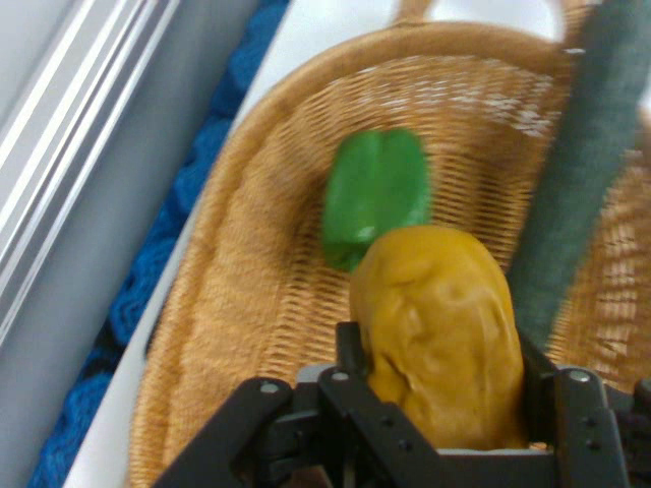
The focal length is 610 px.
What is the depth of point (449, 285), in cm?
15.4
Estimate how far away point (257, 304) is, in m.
0.388
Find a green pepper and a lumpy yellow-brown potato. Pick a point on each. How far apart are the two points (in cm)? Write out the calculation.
Green pepper: at (375, 194), depth ≈ 34.5 cm
Lumpy yellow-brown potato: at (439, 325), depth ≈ 15.1 cm
Gap in the image plane ≈ 4.8 cm
Depth gap = 34.5 - 15.1 = 19.4 cm
Straight-line distance = sqrt(gap in the image plane^2 + depth gap^2) = sqrt(4.8^2 + 19.4^2) = 20.0 cm
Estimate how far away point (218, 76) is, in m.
0.757
